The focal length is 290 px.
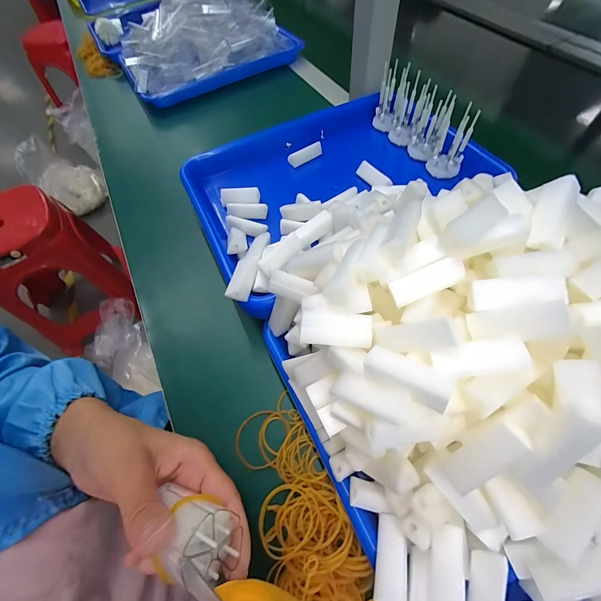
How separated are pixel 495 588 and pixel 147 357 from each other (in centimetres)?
84.0

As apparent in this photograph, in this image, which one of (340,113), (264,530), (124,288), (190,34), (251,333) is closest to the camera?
(264,530)

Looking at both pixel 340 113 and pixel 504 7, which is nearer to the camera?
pixel 340 113

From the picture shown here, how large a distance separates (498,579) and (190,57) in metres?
0.797

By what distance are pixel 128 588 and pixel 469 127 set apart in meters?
0.525

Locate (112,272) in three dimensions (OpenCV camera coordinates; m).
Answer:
(-0.674, -0.101, 1.059)

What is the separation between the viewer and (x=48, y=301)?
132.0 centimetres

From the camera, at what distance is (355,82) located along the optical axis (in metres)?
0.462

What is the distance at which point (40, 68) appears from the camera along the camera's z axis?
1.565 meters

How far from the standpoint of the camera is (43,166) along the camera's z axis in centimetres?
144.2

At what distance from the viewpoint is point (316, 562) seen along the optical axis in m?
0.204

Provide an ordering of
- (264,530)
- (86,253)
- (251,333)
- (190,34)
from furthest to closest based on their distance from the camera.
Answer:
(86,253)
(190,34)
(251,333)
(264,530)

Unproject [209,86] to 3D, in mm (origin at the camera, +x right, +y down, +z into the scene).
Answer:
(-172, -407, 560)

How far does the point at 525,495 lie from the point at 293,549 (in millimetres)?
156

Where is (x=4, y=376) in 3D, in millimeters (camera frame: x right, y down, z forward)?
(-276, 71, 275)

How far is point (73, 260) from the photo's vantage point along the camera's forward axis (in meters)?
0.922

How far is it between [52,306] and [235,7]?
136.4 centimetres

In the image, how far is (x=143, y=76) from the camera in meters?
0.568

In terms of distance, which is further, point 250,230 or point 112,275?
point 112,275

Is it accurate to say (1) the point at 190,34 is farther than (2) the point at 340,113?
Yes

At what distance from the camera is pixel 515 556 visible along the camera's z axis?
178 millimetres

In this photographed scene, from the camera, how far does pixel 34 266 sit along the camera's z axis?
869 millimetres
